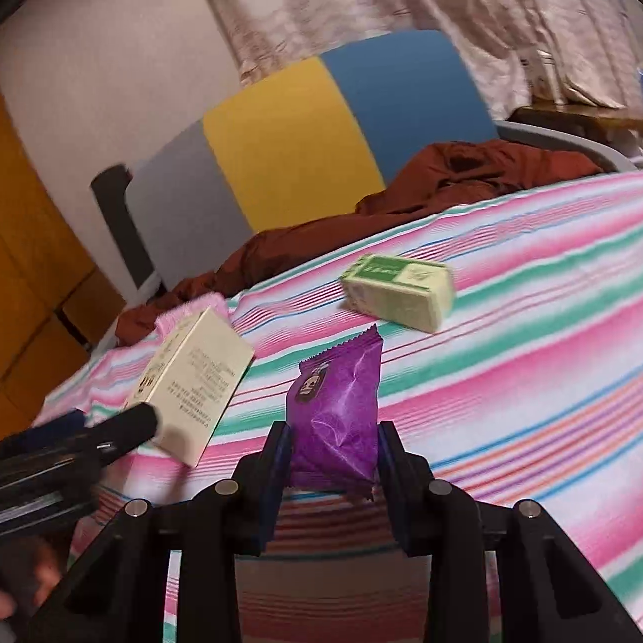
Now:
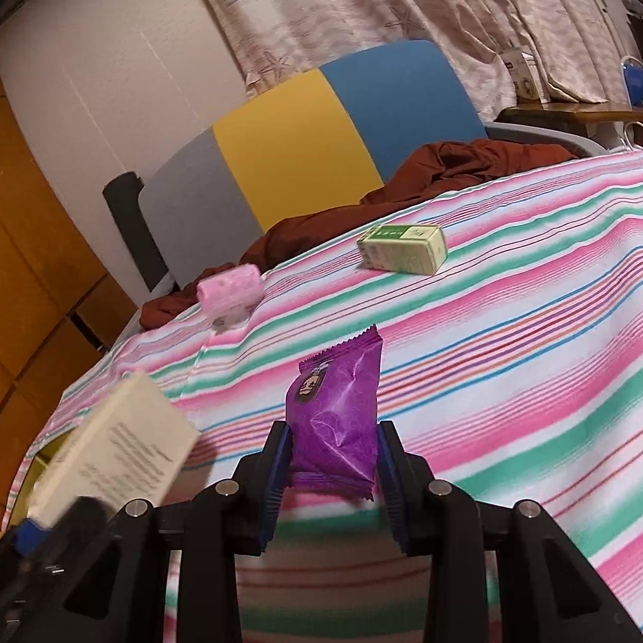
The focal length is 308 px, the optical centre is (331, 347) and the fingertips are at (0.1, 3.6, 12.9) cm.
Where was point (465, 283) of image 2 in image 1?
[478, 352]
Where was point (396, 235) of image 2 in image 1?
[390, 274]
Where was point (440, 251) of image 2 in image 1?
[447, 300]
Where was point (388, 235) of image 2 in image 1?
[380, 274]
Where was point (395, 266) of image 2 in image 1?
[387, 315]
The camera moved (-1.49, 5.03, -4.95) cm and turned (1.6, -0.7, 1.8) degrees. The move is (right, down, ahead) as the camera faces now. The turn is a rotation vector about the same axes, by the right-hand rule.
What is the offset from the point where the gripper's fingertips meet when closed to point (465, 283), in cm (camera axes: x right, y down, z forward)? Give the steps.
Match in image 1: (478, 352)
Lens distortion: too large to triangulate
Estimated depth ~ 20.1 cm
Right of the camera ~ 9.6 cm
Down from the camera ~ -4.6 cm
Offset = (right, down, depth) - fingertips = (9.6, -4.6, 20.1) - (0.1, 3.6, 12.9) = (9.5, -8.2, 7.2) cm
Would closing now pinch that exact spot? no
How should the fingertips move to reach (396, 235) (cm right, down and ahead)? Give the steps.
Match in image 1: (390, 274)
Lens distortion: too large to triangulate
Estimated depth ~ 23.3 cm
Right of the camera ~ 5.3 cm
Down from the camera ~ -9.1 cm
Offset = (right, down, depth) - fingertips = (5.3, -9.1, 23.3) - (0.1, 3.6, 12.9) = (5.2, -12.7, 10.4) cm
Would closing now pinch that exact spot? no
